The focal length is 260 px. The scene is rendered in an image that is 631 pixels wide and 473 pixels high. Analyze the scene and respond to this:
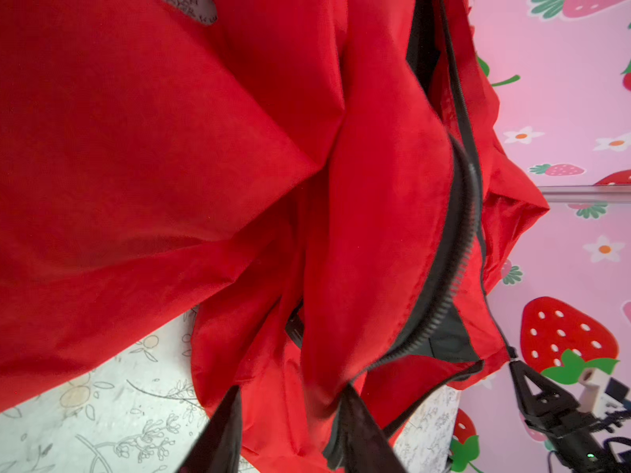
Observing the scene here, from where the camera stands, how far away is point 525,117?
0.515 meters

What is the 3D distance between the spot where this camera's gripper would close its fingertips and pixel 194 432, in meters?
0.146

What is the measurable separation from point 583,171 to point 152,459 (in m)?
0.883

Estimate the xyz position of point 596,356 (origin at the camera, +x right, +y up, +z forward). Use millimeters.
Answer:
(616, -249, 622)

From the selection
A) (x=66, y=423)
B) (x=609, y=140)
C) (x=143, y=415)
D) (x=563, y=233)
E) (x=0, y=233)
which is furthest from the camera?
(x=563, y=233)

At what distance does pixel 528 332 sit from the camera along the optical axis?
2.307 feet

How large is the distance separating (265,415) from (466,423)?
2.669 ft

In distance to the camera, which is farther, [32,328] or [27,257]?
[32,328]

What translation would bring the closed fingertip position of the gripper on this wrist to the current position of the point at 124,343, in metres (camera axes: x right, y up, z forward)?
(-0.087, 0.004, 0.028)

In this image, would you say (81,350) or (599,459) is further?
(599,459)

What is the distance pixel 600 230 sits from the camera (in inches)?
25.63

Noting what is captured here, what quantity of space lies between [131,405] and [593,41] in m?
0.603

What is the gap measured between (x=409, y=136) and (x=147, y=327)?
0.463 feet

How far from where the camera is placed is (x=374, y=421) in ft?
0.244

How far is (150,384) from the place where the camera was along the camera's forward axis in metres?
0.159

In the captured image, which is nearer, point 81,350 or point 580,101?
point 81,350

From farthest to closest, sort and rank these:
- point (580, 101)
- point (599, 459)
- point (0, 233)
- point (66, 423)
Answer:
point (580, 101), point (599, 459), point (66, 423), point (0, 233)

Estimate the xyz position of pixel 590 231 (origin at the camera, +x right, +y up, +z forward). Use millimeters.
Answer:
(636, 9, 661)

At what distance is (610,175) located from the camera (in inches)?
24.70

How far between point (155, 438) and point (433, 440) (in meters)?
0.637

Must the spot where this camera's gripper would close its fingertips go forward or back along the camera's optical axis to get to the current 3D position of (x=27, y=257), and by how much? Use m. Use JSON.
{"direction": "back", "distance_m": 0.018}

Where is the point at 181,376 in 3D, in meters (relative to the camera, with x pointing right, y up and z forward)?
(-0.092, -0.090, 0.173)

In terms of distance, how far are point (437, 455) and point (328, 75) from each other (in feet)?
2.682

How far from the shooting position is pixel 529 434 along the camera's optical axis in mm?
667

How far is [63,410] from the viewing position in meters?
0.129

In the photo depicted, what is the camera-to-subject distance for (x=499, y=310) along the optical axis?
0.750m

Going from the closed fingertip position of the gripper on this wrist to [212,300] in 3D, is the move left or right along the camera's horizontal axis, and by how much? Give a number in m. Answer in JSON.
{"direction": "left", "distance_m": 0.058}
